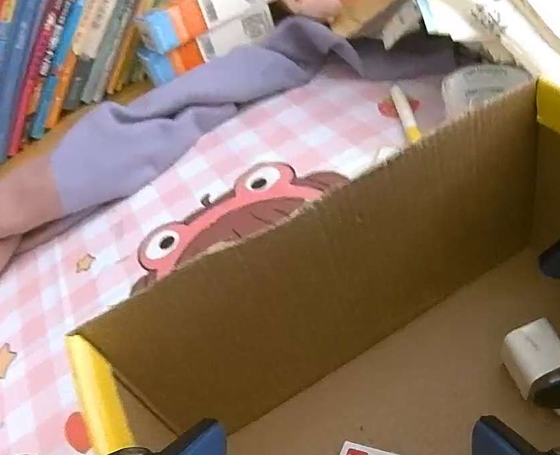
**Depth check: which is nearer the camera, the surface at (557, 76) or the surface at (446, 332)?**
The surface at (446, 332)

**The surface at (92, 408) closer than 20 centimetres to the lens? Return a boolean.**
True

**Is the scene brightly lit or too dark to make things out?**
Brightly lit

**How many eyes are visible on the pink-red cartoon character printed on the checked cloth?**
Two eyes

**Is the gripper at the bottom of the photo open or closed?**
The gripper is open, with its two dark tips spread apart.

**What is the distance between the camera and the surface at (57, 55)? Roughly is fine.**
49 centimetres

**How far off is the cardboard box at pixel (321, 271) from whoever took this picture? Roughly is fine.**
21 centimetres

